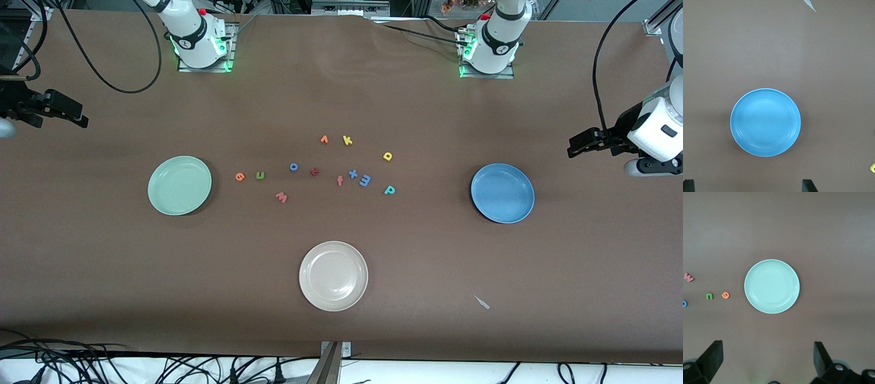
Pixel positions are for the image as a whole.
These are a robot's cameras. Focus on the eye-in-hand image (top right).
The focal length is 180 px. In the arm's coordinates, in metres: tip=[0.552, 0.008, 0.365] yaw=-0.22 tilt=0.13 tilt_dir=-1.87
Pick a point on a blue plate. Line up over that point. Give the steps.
Blue plate: pixel (766, 121)
Spot straight below the gripper: (758, 108)
Gap right in the image ≈ 0.022 m
Gap up in the image ≈ -0.040 m
Image right, in the arm's axes = (cos(yaw), sin(yaw)) = (cos(-0.22), sin(-0.22)) = (0.976, -0.218)
Image up, in the arm's axes = (-sin(yaw), cos(yaw)) = (0.218, 0.976)
Move = gap right * image right + gap up * image up = 0.022 * (0.976, -0.218) + (-0.040) * (0.218, 0.976) = (0.013, -0.044) m
Goal = tip + move = (0.552, 0.008) + (0.013, -0.044) = (0.565, -0.036) m
Distance to move = sqrt(0.013^2 + (-0.044)^2) = 0.046 m
Lined up before the move (within 0.02 m)? 0.046 >= 0.02, so no
